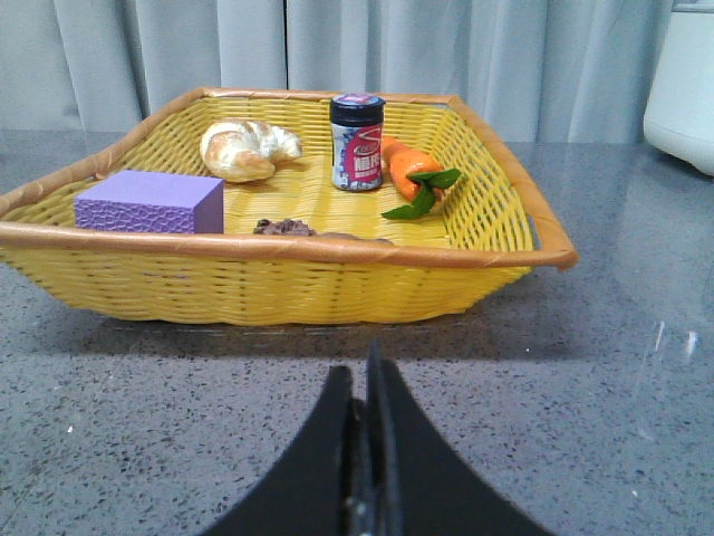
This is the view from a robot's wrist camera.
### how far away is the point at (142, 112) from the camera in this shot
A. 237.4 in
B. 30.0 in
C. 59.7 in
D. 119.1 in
B.

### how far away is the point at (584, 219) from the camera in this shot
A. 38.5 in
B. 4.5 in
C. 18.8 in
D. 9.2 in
C.

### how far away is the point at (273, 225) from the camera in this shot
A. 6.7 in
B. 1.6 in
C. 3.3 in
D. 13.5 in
D.

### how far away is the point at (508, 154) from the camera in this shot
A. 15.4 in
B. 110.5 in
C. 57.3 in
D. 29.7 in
A.

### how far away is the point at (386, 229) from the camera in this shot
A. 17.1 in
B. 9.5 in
A.

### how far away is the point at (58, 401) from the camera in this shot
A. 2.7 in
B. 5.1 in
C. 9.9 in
C.

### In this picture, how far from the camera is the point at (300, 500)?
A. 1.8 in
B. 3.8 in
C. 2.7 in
C.

